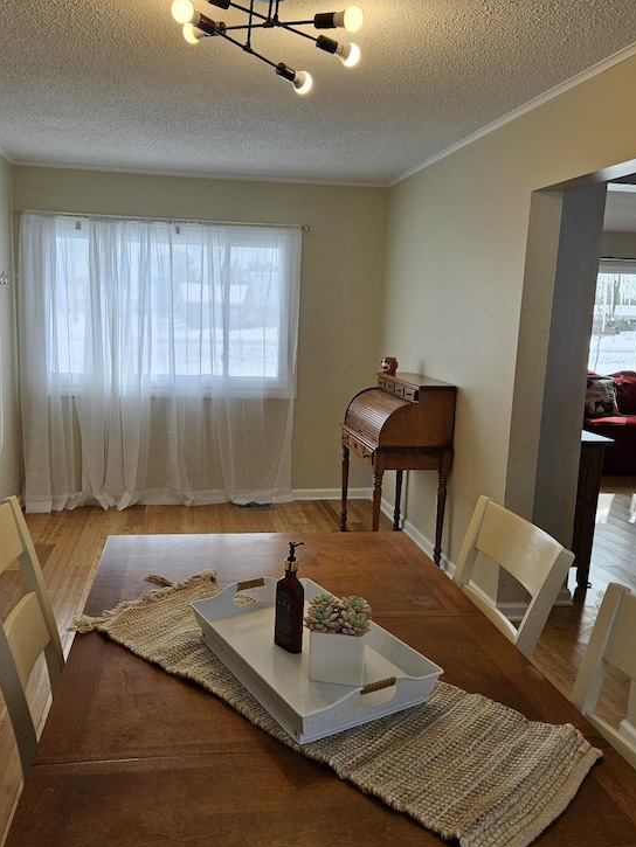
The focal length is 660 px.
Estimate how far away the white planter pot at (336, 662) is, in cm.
124.7
